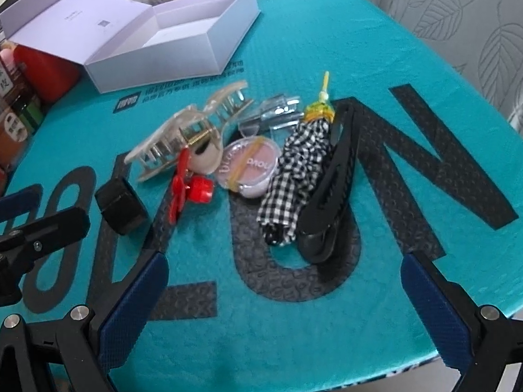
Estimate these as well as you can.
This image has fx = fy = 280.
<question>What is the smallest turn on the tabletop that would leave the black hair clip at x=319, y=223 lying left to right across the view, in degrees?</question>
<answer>67</answer>
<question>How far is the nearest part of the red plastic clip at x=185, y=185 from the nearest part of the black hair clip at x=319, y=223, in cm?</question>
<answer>7.1</answer>
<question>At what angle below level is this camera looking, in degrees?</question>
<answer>53</answer>
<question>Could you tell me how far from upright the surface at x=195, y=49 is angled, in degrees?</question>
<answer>0</answer>
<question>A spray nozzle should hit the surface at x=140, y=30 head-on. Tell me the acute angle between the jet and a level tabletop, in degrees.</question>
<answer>1</answer>
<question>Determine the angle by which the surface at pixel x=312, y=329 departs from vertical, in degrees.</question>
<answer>90</answer>
